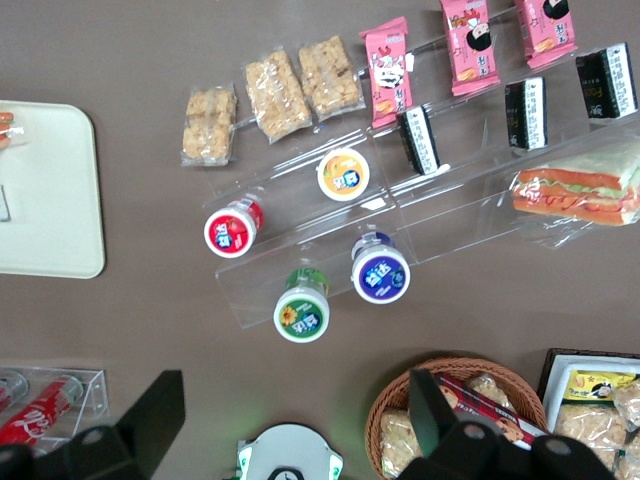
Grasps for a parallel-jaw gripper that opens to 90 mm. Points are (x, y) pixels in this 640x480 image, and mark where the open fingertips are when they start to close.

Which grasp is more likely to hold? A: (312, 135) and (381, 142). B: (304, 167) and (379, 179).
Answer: B

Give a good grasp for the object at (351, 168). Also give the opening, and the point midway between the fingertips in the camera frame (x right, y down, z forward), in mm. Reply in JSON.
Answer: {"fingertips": [[310, 180], [375, 164]], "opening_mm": 75, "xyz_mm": [21, -77, 436]}

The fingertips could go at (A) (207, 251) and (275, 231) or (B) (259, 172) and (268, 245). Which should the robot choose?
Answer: A

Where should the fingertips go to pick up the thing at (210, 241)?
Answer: [[212, 204], [258, 250]]

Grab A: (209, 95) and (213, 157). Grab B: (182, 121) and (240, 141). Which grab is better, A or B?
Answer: B

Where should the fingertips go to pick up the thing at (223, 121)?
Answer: [[182, 124], [240, 129]]

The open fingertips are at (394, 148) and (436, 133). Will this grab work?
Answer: Yes

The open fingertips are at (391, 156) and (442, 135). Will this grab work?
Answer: Yes

